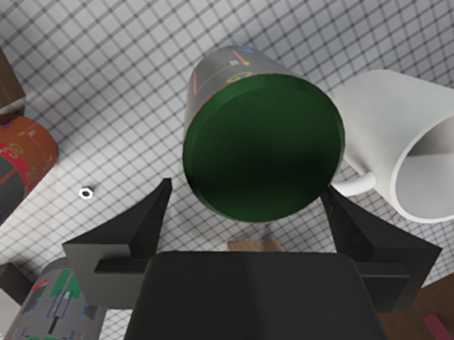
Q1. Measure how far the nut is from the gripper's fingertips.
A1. 159 millimeters

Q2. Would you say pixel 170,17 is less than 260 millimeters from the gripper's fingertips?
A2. yes

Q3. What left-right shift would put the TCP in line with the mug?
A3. 146 millimeters to the right

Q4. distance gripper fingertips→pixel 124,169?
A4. 127 millimeters

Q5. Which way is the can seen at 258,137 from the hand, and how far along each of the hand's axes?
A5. 4 millimeters to the right, 40 millimeters up, 22 millimeters back

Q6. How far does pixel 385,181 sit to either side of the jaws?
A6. 83 millimeters to the right

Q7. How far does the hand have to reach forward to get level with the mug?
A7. 57 millimeters

